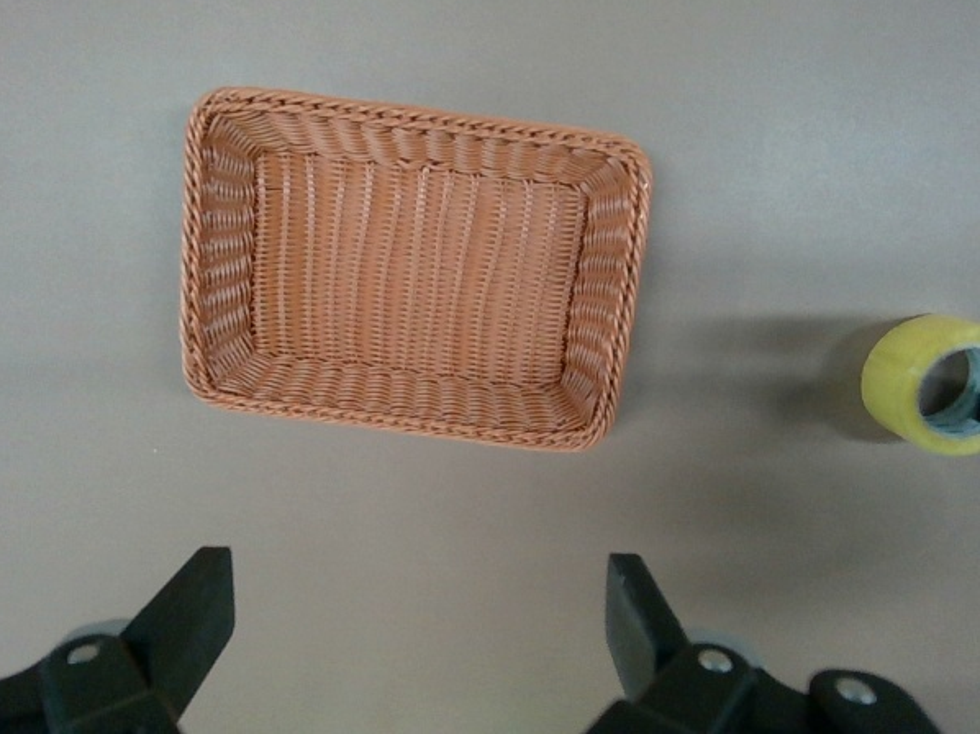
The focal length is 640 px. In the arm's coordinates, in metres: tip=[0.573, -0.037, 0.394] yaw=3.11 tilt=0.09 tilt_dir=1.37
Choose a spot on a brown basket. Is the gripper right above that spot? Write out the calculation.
Brown basket: at (402, 267)
Spot straight below the gripper: (455, 339)
Offset right in the picture ≈ -0.044 m
Offset up in the picture ≈ 0.063 m
Picture right, in the arm's axes = (cos(yaw), sin(yaw)) = (cos(3.11), sin(3.11)) = (-1.000, 0.032)
Picture up, in the arm's axes = (-sin(yaw), cos(yaw)) = (-0.032, -1.000)
Move = offset right × picture right + offset up × picture up = -0.044 × (-1.000, 0.032) + 0.063 × (-0.032, -1.000) = (0.042, -0.064) m
Goal = tip + move = (0.573, -0.037) + (0.042, -0.064) = (0.615, -0.101) m
Length of the move = √(0.042² + (-0.064)²) = 0.077 m
Lined up (within 0.02 m)? 0.077 ≥ 0.02, so no
